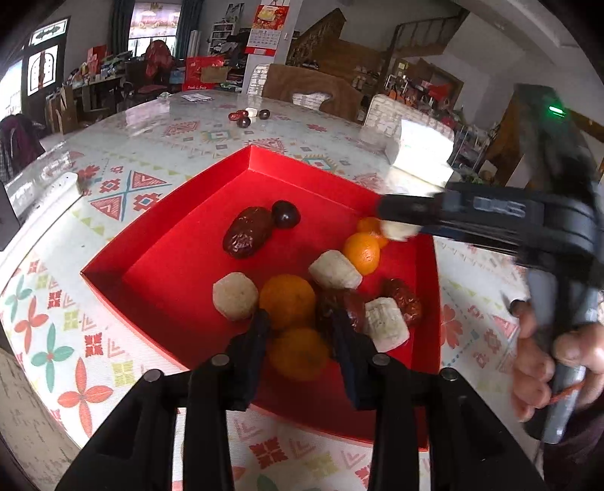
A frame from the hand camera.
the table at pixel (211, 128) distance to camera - 37 cm
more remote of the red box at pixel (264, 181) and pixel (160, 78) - Pixel (160, 78)
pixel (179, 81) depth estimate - 226 cm
